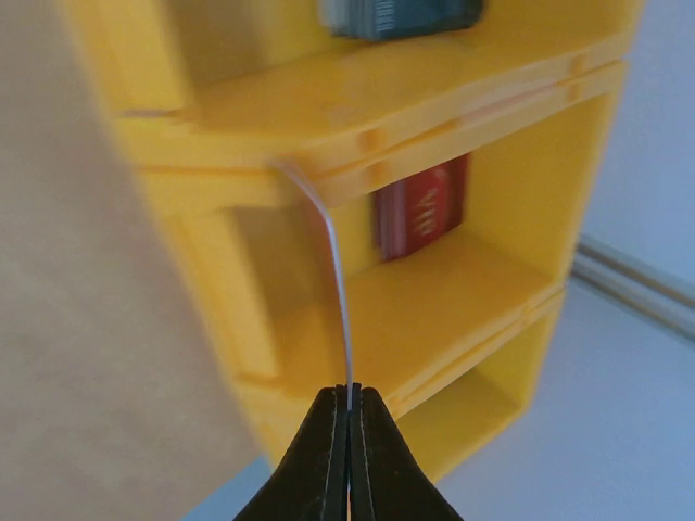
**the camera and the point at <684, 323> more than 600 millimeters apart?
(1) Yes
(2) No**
2

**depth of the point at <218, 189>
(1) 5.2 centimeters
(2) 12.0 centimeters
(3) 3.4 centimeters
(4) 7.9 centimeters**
2

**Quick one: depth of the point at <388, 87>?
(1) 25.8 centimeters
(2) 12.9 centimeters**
2

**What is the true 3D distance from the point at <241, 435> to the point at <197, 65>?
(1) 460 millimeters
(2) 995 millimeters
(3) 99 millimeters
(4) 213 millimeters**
4

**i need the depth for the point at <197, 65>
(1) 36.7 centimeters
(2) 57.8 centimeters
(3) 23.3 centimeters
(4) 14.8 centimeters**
4

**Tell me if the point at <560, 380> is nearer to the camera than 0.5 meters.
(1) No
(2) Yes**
2

